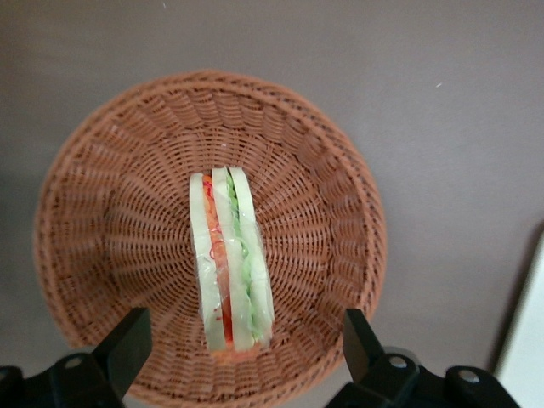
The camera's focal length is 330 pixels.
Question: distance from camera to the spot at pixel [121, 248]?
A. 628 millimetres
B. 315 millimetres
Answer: B. 315 millimetres

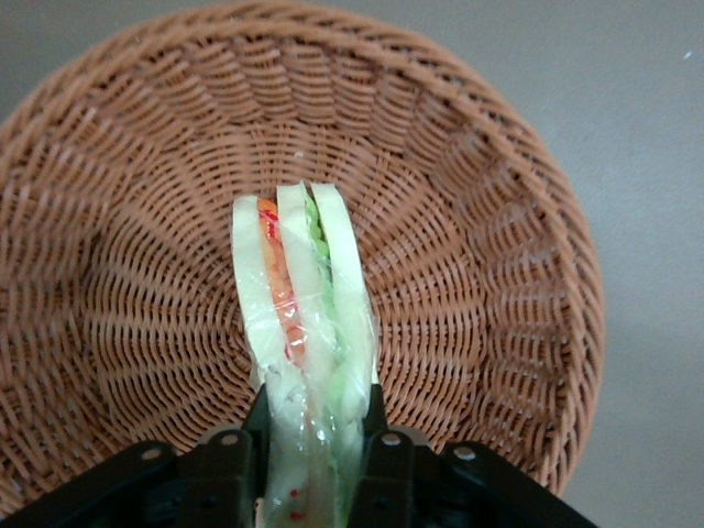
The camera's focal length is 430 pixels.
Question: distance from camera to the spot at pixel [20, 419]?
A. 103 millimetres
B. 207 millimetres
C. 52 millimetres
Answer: B. 207 millimetres

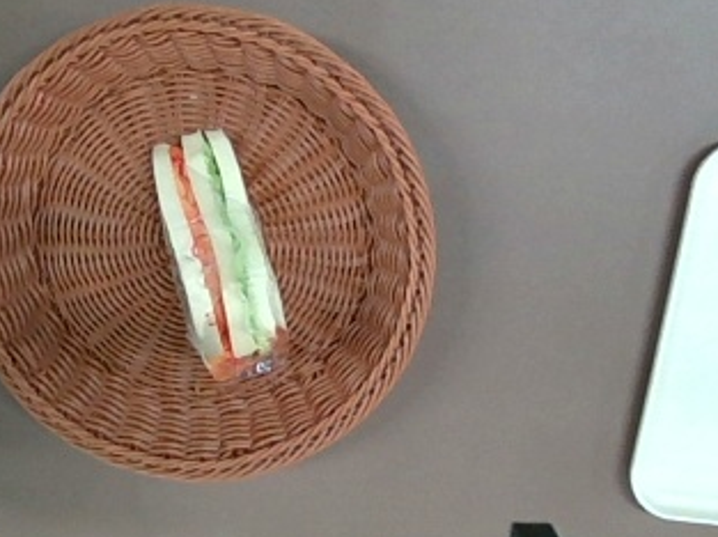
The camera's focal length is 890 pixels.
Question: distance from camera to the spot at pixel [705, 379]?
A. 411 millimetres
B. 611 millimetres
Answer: B. 611 millimetres

